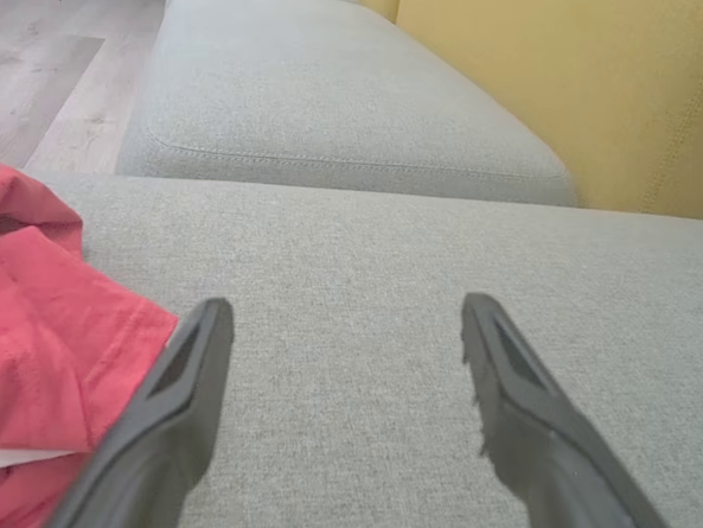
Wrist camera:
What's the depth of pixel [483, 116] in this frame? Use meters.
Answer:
Approximately 0.790 m.
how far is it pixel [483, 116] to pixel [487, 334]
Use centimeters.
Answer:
About 74.4 cm, straight-line.
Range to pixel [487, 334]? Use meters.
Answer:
Estimated at 0.095 m.
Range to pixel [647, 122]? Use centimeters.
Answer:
About 69.6 cm.
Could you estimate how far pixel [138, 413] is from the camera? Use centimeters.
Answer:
Approximately 7.9 cm.
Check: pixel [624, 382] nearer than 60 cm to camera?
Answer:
Yep.
